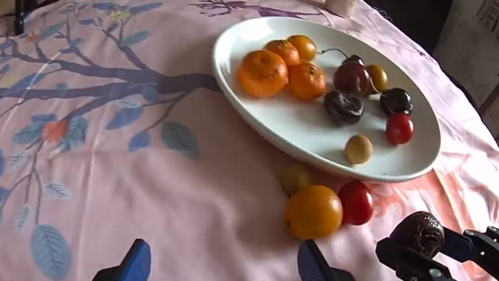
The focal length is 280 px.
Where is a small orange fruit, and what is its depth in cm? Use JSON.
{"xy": [262, 72], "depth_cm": 22.7}
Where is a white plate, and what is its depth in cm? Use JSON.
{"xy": [300, 128], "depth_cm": 23.6}
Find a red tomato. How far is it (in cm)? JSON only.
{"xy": [356, 199], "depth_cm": 17.9}
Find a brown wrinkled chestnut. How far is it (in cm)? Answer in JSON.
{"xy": [420, 232], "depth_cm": 13.8}
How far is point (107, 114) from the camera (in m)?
0.226
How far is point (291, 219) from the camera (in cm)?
16.7
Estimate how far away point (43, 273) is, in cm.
14.0
